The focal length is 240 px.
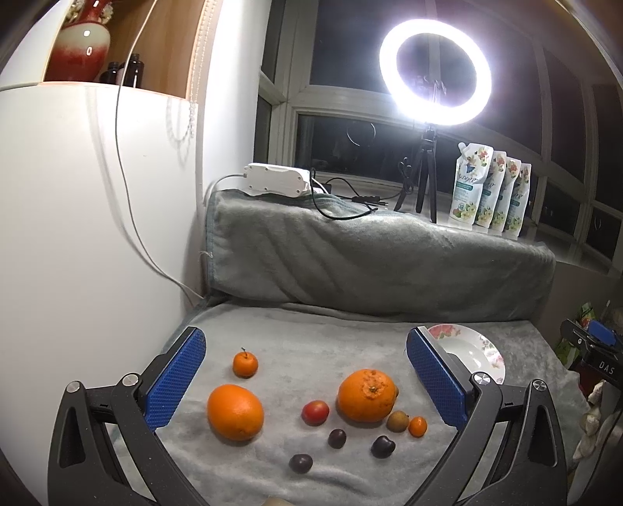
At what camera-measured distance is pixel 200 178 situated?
397 millimetres

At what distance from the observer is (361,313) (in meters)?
0.464

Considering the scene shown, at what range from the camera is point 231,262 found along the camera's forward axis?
424mm

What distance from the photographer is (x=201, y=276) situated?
46.7cm

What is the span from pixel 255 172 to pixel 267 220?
0.105 m

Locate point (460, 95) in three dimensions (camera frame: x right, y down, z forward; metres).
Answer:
(0.340, -0.361, 0.353)

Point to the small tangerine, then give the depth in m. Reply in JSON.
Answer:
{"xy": [245, 364], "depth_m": 0.305}

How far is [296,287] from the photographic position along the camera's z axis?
0.452m

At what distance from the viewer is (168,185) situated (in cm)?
31.5

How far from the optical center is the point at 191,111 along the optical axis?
32.1 centimetres

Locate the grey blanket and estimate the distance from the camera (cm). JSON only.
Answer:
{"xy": [312, 335], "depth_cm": 40.3}

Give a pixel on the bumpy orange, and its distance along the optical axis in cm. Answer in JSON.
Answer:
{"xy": [366, 395], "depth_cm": 24.2}

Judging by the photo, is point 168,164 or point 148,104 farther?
point 168,164

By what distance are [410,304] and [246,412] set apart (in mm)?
351

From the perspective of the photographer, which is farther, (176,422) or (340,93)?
(340,93)

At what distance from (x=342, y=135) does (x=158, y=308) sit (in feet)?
3.569

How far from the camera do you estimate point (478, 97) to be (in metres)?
0.332

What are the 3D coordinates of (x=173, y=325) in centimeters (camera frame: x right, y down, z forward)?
(-23.8, 11.9, 36.6)

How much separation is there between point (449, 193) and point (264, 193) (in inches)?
42.11
